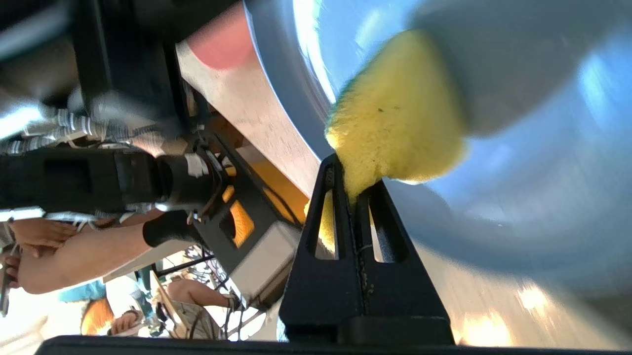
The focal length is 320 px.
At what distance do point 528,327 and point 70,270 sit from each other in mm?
1007

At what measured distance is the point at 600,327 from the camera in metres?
0.224

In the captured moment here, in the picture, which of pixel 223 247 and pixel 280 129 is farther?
pixel 223 247

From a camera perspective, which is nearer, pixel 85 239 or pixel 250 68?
pixel 250 68

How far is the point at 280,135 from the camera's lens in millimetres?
405

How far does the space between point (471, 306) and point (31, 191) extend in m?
0.432

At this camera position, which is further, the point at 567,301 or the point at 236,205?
the point at 236,205

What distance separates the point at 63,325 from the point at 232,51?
3.015m

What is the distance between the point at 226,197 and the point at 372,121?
419 millimetres

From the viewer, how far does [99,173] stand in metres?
0.350

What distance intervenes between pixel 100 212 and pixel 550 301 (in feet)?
1.452

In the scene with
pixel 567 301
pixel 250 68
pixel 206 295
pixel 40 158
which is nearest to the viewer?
pixel 567 301

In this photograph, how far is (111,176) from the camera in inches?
14.14

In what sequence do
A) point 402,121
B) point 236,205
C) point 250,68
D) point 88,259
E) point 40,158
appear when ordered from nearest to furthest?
point 402,121
point 40,158
point 250,68
point 236,205
point 88,259

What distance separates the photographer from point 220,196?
0.506 meters

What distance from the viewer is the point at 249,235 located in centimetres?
48.1

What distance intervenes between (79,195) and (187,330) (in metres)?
1.401

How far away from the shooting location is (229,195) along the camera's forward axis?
50.3 centimetres

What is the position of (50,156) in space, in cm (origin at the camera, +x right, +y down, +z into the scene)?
(-27.1, -2.4, 31.9)

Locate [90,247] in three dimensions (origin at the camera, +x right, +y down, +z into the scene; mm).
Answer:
(-629, 187, 872)

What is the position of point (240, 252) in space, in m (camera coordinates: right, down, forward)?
(-0.118, 0.111, 0.485)

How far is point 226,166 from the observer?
506mm

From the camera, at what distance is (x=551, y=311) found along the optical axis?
0.242m
